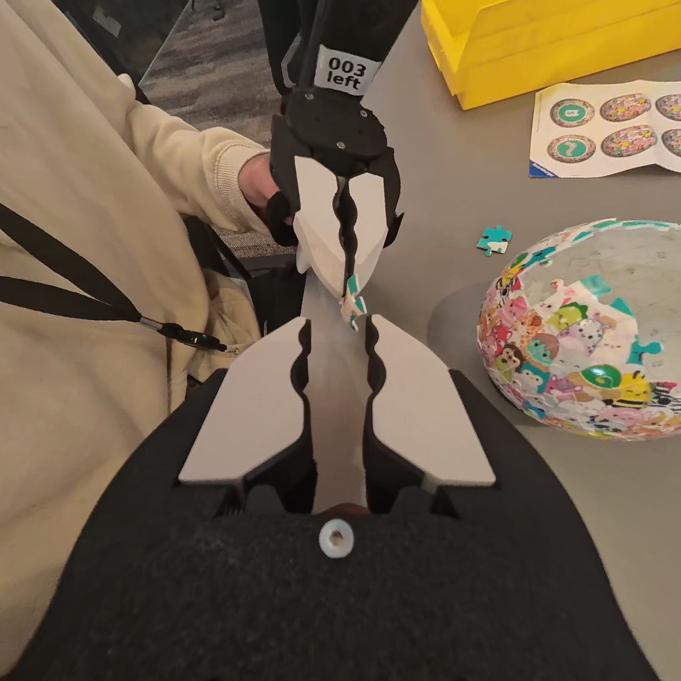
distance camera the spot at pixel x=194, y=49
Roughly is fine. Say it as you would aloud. ninety-five inches
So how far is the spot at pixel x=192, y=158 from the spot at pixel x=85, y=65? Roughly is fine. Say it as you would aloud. five inches
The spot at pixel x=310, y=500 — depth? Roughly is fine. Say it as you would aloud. nine inches
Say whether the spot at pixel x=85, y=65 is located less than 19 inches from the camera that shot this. yes
